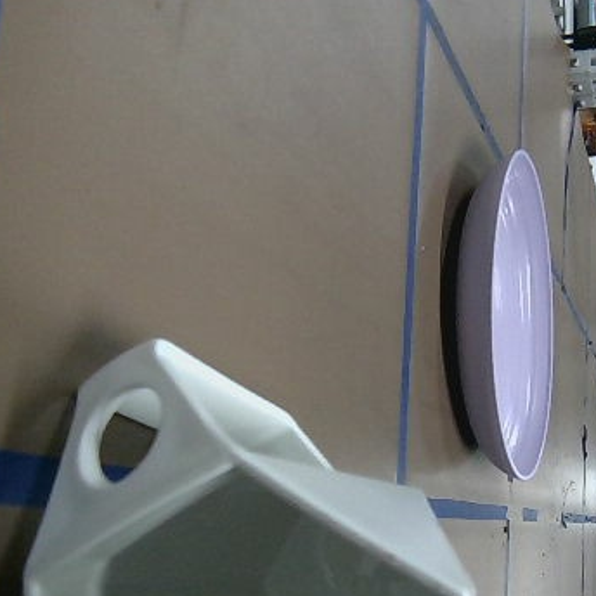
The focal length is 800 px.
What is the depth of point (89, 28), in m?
0.17
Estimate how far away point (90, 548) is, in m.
0.15
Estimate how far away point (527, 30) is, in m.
0.64
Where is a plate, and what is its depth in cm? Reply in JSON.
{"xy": [513, 307], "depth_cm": 55.1}
